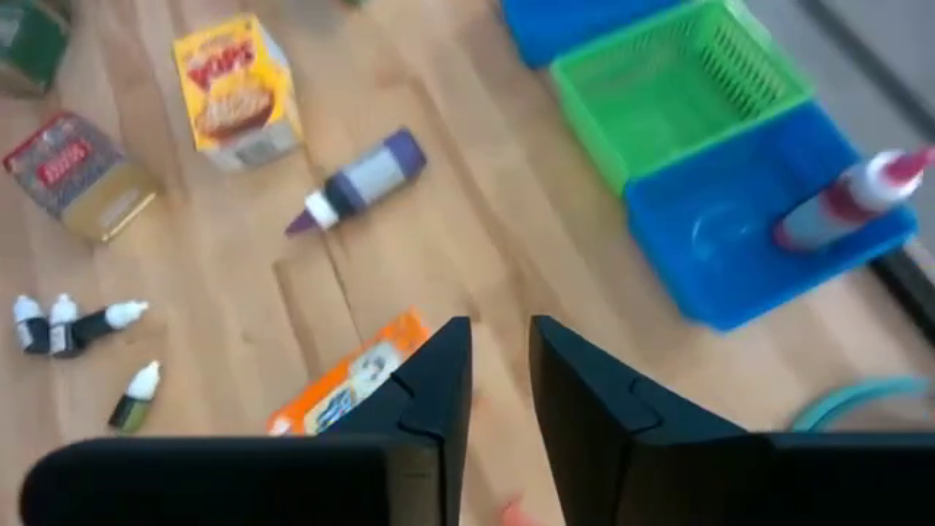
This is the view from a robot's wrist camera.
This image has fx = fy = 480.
(1) Give me the side offset to the bottle at <874, 187>, measured from the fingertips.
A) right 22.0 cm
B) left 22.0 cm
Solution: A
(2) Tell me how to nudge the arm so it's aiming right at the orange cereal box at <231, 63>.
A) left 20.1 cm and up 7.2 cm
B) left 20.1 cm and down 7.2 cm
C) right 20.1 cm and up 7.2 cm
D) right 20.1 cm and down 7.2 cm
Solution: A
(3) Along the approach direction, how far is the pink-red cap at <907, 167> past the fingertips?
A) 7.5 cm
B) 11.0 cm
C) 16.0 cm
Solution: C
(4) What left-right shift would put the TCP in line with the pink-red cap at <907, 167>?
A) left 22.7 cm
B) right 22.7 cm
Solution: B
(5) How far is the pink-red cap at <907, 167> displaced vertically from the end effector's aim, in the end effector frame?
Solution: Up 1.4 cm.
